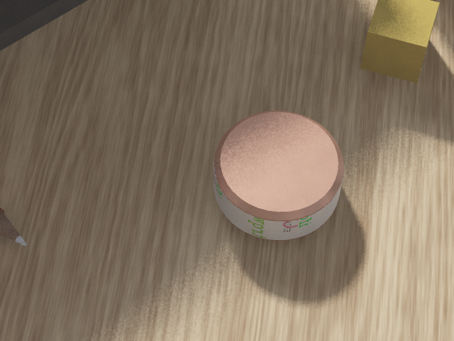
Find the distance between the cube @ (399,38) and the camera. I need it in centimetres.
81.0 centimetres
What is the distance between the camera and the can @ (277,175) in centimetres?
75.7 centimetres
Please report the distance between the lens and the spot at (84,183). I need it in centimetres.
79.2 centimetres
How far from the camera would you say the spot at (279,239) is in centimetres?
76.5 centimetres
Could you estimate how far the spot at (23,29) is from the camera in centimetres?
85.0 centimetres
Give me the range from the camera to the spot at (345,95). I need it in centimetres.
83.5 centimetres
Please determine how far apart the can @ (277,175) and the cube @ (399,38) are. I need it in centimetres.
13.9 centimetres
What's the distance to the spot at (191,92) from the camera position in centimetres?
83.3 centimetres
